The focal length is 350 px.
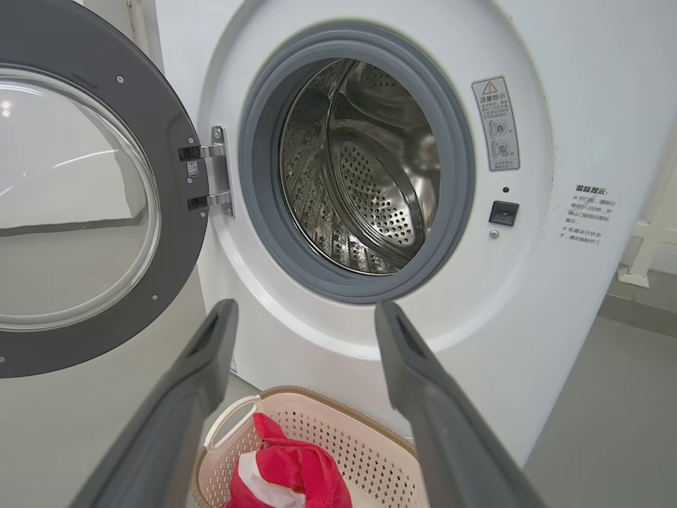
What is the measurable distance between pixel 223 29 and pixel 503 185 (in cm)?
38.6

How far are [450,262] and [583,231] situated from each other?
125 mm

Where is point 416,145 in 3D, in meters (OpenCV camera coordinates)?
(0.154, -0.220, 0.751)

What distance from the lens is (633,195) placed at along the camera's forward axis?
0.962 feet

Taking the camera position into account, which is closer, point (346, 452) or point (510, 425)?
point (510, 425)

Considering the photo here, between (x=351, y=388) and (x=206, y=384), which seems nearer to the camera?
(x=206, y=384)

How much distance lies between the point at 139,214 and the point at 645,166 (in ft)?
1.750

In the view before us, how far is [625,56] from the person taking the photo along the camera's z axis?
0.270m

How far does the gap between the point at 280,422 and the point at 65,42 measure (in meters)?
0.607

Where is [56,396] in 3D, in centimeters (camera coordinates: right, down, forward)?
(-62.9, 31.5, 66.5)

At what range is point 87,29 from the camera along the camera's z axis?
1.211 ft

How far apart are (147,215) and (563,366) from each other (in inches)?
20.91

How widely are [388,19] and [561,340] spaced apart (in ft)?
1.159

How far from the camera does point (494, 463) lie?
0.062m

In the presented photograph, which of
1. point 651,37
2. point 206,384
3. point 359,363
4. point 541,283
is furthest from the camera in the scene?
point 359,363

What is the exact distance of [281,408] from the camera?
0.561 metres

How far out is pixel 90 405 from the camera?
65.4 cm

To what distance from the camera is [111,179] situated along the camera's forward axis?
0.418 m

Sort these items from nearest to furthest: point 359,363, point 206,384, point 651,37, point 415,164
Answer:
point 206,384, point 651,37, point 359,363, point 415,164

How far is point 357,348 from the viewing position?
0.513 m

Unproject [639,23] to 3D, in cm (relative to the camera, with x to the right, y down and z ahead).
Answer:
(20.4, -15.7, 26.1)

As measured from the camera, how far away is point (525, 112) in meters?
0.325

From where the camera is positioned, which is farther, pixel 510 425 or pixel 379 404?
pixel 379 404
